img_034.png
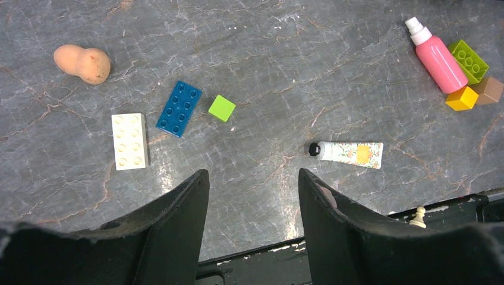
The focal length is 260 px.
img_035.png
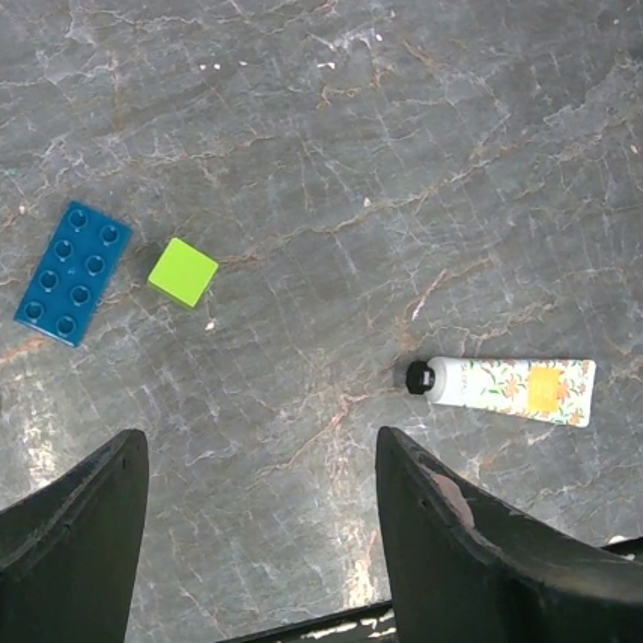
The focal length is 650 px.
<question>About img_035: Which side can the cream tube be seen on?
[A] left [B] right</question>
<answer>B</answer>
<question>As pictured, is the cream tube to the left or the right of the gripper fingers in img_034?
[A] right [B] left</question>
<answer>A</answer>
